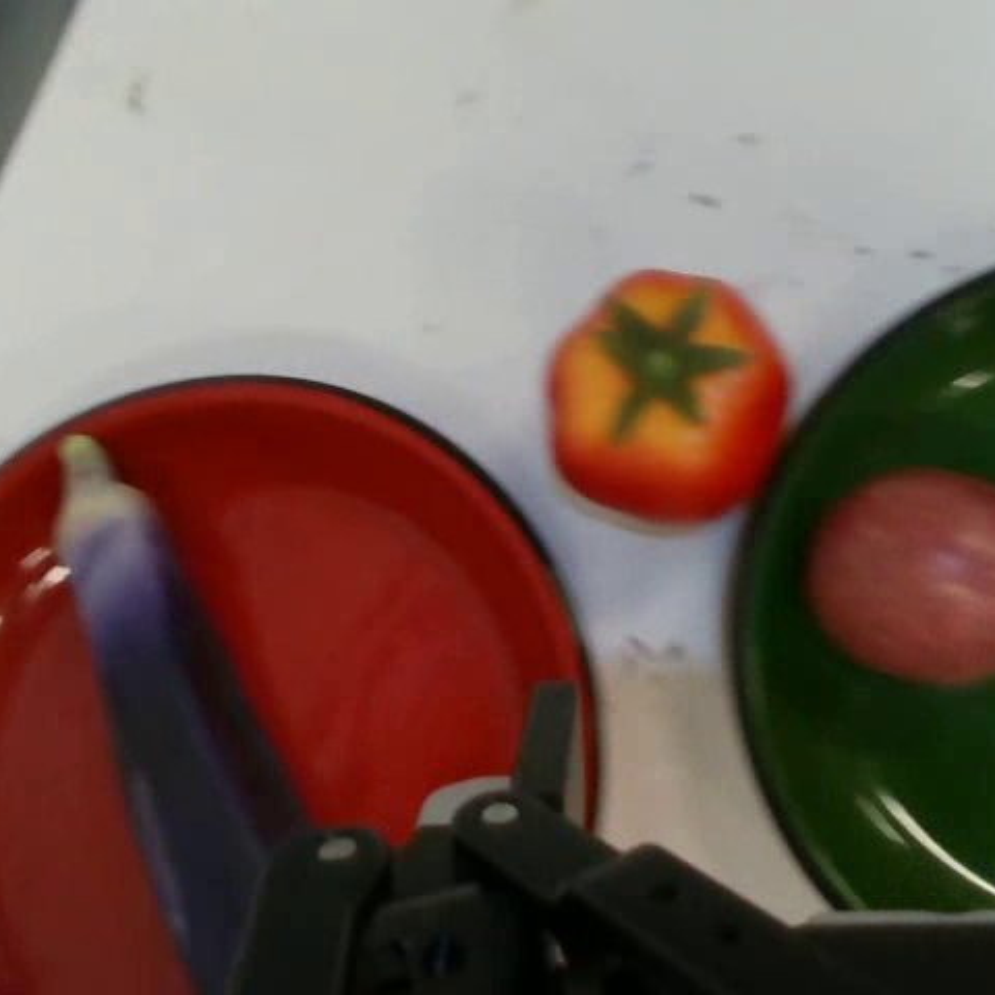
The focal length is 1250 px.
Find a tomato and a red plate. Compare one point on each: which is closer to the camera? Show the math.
Tomato: at (668, 394), depth ~ 34.5 cm
Red plate: at (374, 604), depth ~ 40.6 cm
Depths: 34.5 < 40.6
Closer to the camera: tomato
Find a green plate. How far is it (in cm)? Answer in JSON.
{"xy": [933, 830], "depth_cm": 36.4}
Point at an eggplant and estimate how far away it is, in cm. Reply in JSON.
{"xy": [144, 685], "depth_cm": 37.7}
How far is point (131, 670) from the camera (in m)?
0.38
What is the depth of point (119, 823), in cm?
40.2
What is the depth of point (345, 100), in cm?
45.3
